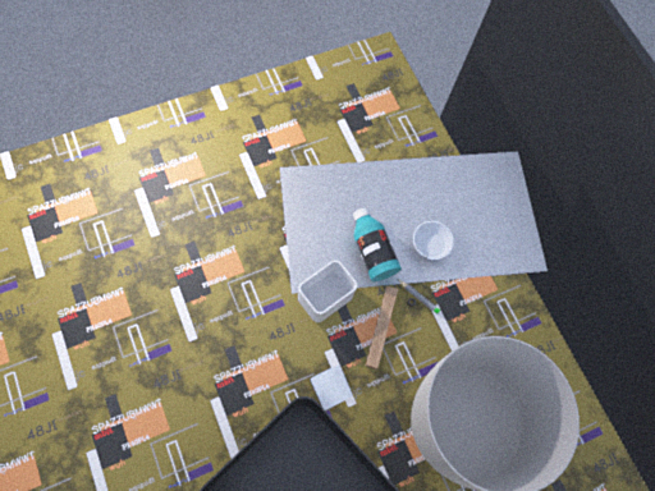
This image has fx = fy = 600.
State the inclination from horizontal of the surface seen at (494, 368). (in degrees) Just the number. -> 81
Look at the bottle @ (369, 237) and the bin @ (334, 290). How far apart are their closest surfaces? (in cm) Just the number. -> 3.5
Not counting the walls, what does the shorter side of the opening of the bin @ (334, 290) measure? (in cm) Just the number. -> 5.9
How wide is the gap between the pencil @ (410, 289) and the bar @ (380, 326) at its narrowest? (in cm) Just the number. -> 1.4
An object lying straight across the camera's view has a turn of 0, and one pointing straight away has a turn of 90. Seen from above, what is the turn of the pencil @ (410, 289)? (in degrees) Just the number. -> 40
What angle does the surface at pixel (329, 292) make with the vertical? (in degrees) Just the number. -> 90
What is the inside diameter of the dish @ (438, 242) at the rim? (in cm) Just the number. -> 7.0
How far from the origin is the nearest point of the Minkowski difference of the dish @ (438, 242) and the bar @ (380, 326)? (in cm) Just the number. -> 7.8
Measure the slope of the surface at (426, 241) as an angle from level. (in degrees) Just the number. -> 0
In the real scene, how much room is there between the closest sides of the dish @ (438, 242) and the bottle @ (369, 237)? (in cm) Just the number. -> 4.2
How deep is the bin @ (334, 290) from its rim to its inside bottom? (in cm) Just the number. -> 6.1
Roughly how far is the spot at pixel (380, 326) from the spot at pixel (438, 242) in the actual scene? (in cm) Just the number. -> 20.0
